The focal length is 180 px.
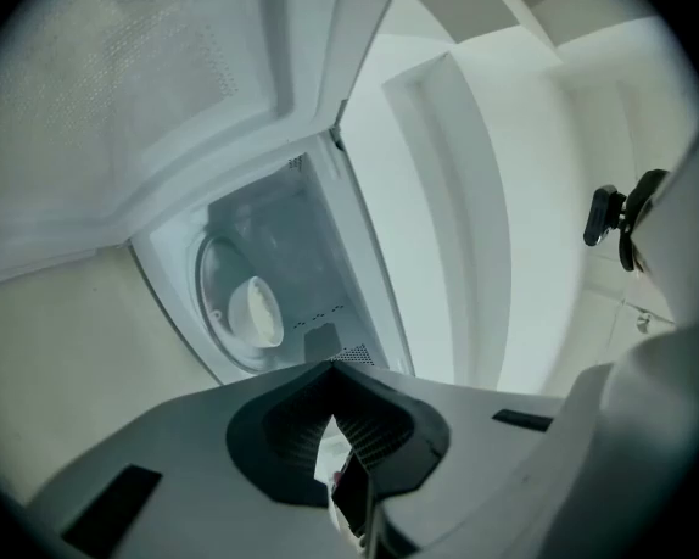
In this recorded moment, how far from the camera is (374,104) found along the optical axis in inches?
14.72

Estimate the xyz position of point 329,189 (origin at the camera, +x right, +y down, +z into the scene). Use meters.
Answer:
(-0.017, -0.080, 0.151)

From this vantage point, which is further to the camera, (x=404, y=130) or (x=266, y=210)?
(x=404, y=130)

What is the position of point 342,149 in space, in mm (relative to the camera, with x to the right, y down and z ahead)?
(-4, -115, 140)

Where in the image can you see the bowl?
(253, 313)

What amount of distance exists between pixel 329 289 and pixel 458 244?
46.5cm

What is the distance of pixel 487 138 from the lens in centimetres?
33.6

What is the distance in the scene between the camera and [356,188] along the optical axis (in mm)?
155

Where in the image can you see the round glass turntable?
[217, 277]

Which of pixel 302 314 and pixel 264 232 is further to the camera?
pixel 302 314

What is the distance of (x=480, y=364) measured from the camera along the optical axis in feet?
2.733

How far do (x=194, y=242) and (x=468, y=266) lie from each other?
2.540 feet

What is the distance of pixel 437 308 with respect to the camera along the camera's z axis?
0.636m

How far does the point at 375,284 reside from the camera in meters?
0.192

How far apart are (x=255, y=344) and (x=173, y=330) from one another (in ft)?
0.326

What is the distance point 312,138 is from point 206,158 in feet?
0.288

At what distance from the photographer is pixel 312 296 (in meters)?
0.446

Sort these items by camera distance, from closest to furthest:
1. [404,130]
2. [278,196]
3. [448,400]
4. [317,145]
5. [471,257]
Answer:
[448,400] → [317,145] → [278,196] → [404,130] → [471,257]

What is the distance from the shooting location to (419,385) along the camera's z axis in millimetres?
75
